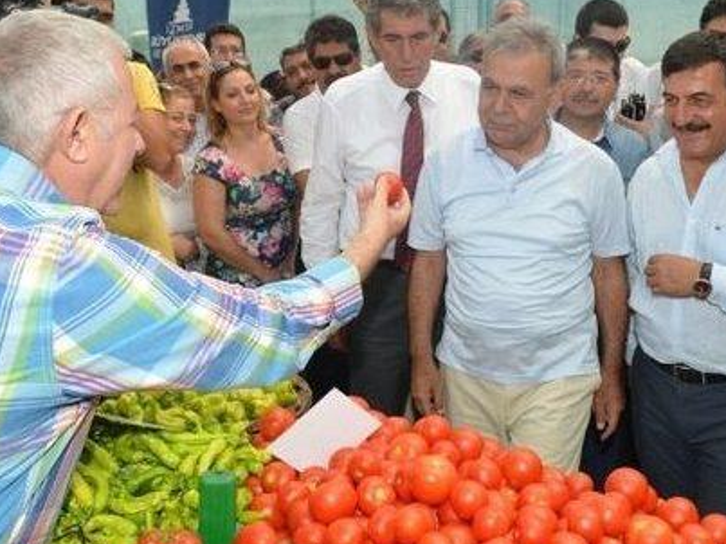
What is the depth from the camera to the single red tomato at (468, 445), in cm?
200.9
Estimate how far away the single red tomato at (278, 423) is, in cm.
226.4
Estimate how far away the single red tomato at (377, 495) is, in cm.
178.1
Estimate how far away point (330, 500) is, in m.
1.757
